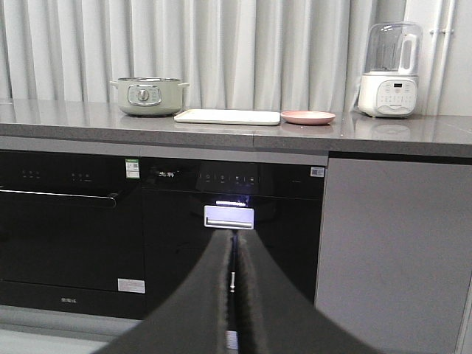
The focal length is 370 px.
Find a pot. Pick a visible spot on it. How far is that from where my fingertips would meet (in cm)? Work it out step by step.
Where the fingertips would meet: at (235, 257), depth: about 12.0 cm
Pot: at (143, 96), depth: about 133.0 cm
Forward = object depth - fingertip depth = 133.0 - 12.0 = 121.0 cm
Right of the fingertips: about -33.1 cm
Down from the fingertips: about -28.6 cm
Total distance = sqrt(forward^2 + right^2 + down^2) = sqrt(121.0^2 + (-33.1)^2 + (-28.6)^2) = 128.7 cm
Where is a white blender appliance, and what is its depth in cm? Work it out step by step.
Location: (389, 82)
Opposite edges: (386, 116), (394, 23)
Size in pixels = sqrt((394 - 386)^2 + (116 - 23)^2) = 93 px
True size: about 36.0 cm
Distance from the camera = focal length * true size / size in pixels = 370 * 36.0 / 93 = 143.2 cm
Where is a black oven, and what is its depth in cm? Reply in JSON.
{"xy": [72, 251], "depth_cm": 131.3}
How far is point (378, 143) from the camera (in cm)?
106.4
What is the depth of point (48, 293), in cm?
138.4
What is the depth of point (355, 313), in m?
1.243
